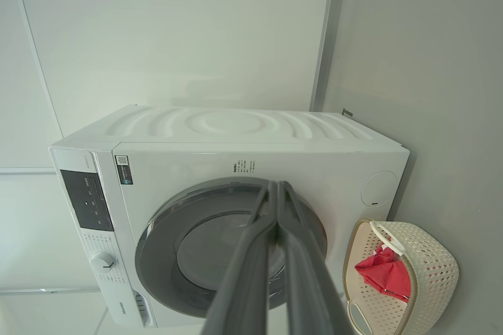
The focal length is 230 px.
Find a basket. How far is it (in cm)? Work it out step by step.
Pixel: (393, 317)
Opposite edges: (343, 277), (458, 277)
Apparent size = 458 - 343 = 115 px
Actual size ≈ 27.7 cm
Depth = focal length * actual size / apparent size = 230 * 27.7 / 115 = 55.4 cm
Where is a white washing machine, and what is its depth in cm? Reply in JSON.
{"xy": [166, 168], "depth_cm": 46.4}
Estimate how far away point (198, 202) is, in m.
0.47
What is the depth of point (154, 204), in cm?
49.5
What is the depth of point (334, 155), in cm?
50.7
